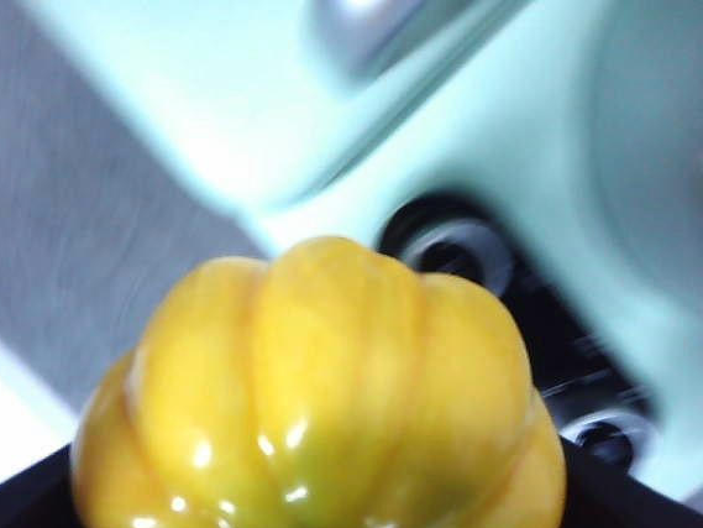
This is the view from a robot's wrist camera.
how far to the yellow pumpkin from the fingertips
5.5 centimeters.
